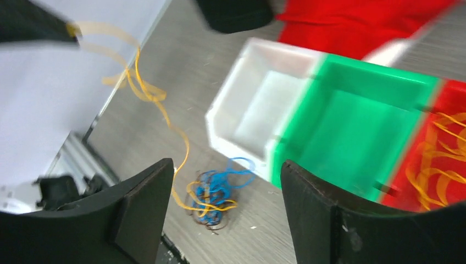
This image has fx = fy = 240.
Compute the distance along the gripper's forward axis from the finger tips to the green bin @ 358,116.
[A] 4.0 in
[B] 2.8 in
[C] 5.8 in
[C]

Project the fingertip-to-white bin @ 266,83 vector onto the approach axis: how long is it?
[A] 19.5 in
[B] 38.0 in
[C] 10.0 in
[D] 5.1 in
[C]

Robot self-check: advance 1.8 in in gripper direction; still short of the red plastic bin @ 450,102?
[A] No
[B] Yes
[B]

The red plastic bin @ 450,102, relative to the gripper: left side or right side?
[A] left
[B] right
[B]

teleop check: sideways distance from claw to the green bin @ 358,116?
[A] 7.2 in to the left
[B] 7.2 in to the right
[B]

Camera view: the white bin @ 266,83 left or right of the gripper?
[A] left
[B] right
[B]

